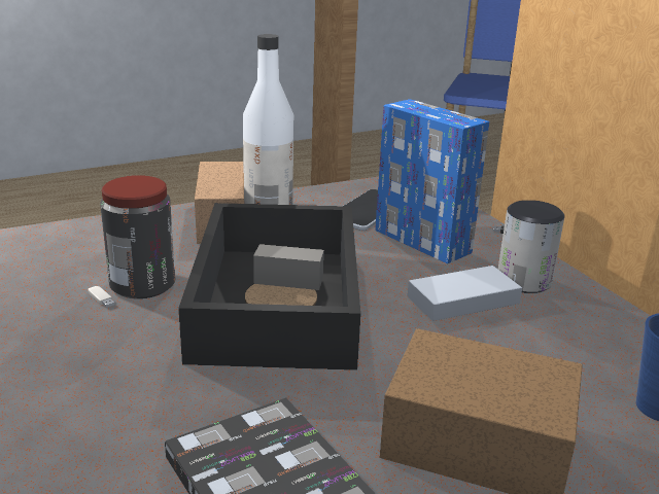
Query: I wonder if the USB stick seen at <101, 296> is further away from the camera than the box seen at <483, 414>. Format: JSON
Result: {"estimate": true}
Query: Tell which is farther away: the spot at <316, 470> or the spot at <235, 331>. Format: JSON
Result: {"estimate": "spot at <235, 331>"}
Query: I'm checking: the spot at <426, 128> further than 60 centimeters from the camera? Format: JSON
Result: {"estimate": true}
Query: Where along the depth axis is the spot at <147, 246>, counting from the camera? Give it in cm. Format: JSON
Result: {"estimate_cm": 93.3}
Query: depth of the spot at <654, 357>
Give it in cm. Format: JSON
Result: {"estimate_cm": 75.8}
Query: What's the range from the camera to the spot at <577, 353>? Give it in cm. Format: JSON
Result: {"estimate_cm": 89.2}
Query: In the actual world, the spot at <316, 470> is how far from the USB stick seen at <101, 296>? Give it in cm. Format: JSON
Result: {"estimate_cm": 42.7}
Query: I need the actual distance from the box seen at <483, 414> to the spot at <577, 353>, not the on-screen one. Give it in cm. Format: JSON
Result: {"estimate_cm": 27.9}
